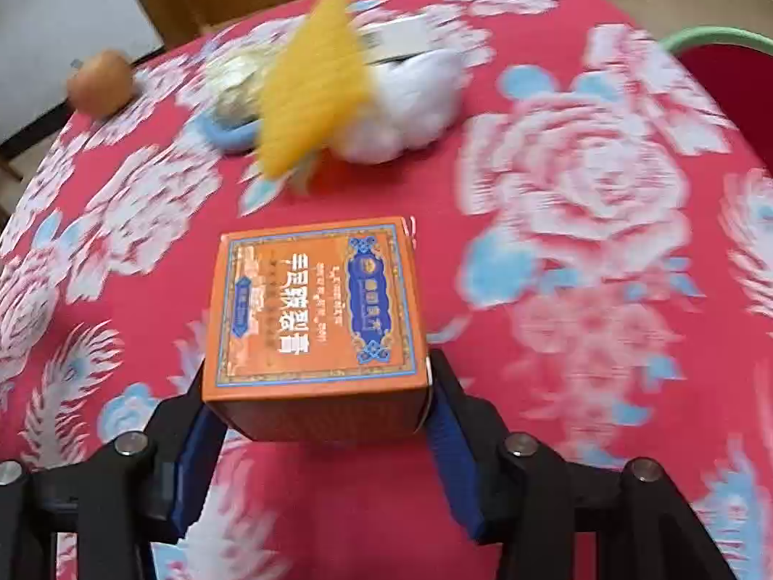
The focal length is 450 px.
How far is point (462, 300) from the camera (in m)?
0.163
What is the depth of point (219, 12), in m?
1.936
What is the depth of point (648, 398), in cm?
11.5
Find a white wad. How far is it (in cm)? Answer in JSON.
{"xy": [410, 106], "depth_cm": 19.2}
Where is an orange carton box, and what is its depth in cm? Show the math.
Location: (319, 324)
Endpoints: (207, 341), (423, 326)
Size in the image = sqrt((423 - 207)^2 + (341 - 326)^2) = 217 px
True size: about 4.5 cm
Depth = focal length * true size / size in the image = 450 * 4.5 / 217 = 9.3 cm
